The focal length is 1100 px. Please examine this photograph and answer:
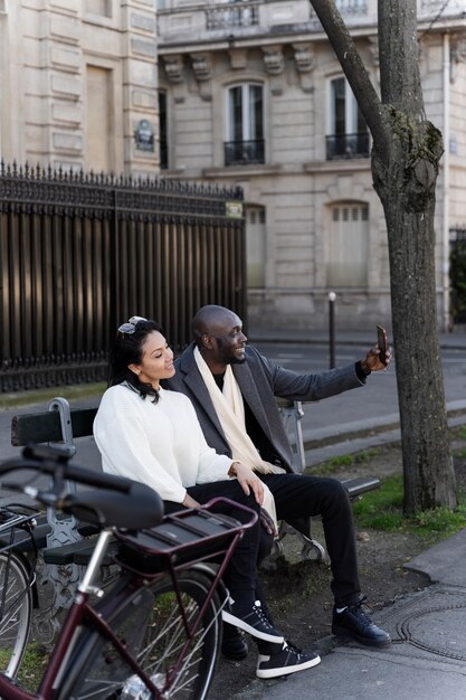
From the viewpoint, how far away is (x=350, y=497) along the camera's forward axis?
19.0ft

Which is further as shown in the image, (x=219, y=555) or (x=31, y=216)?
(x=31, y=216)

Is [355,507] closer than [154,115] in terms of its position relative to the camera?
Yes

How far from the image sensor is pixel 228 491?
181 inches

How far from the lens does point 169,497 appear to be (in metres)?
4.33

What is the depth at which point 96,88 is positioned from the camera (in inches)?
692

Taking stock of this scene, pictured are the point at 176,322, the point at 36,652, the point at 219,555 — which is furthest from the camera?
the point at 176,322

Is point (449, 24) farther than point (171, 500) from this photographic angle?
Yes

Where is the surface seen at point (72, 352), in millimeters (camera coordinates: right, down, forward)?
(-1962, 34, 13414)

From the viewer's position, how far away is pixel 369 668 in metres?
4.40

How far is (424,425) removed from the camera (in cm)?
666

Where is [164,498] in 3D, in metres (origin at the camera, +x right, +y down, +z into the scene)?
(-0.27, 0.59, 4.35)

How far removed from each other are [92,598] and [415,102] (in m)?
4.29

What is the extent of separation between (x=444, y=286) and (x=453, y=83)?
5075 mm

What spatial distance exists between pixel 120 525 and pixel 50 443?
1.81m

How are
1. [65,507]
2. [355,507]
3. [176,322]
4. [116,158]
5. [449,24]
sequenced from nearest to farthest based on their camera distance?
[65,507]
[355,507]
[176,322]
[116,158]
[449,24]

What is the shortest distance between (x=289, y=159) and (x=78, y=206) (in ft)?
51.5

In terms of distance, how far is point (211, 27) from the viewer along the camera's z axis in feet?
94.6

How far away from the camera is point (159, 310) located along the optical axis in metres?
14.8

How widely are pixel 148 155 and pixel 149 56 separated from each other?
5.27 feet

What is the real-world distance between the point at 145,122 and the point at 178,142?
11.8 meters

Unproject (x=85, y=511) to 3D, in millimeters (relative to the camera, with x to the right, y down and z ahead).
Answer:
(-426, 466, 3174)

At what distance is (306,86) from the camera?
2822 cm
